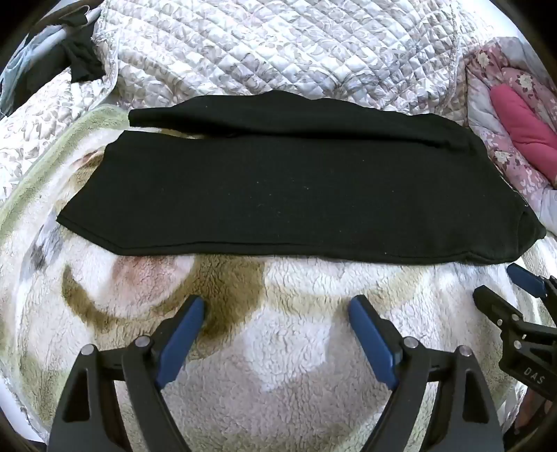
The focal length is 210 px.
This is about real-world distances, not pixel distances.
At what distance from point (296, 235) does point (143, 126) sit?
0.25m

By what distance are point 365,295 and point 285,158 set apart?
5.57 inches

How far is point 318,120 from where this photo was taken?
22.5cm

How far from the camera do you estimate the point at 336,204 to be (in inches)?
5.99

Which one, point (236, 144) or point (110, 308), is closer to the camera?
point (110, 308)

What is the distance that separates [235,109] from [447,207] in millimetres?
268

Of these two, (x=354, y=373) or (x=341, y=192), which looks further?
(x=341, y=192)

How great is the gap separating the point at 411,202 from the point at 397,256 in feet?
0.20

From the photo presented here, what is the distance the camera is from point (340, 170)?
0.595 ft

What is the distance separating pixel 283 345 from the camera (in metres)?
0.10

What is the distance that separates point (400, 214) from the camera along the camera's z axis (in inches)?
5.72

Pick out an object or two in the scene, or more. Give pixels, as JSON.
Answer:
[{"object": "quilted floral cover", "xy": [279, 52]}, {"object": "pink cushion", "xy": [522, 129]}]

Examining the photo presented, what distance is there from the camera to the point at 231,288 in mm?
117

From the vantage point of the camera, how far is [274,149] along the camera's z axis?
20.3 centimetres

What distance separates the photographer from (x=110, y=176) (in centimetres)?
16.4

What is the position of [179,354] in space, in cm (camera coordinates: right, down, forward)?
(-4.1, 4.9, 7.5)

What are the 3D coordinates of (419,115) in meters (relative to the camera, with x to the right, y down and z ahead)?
(0.301, -0.259, 0.315)

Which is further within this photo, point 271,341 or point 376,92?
point 376,92
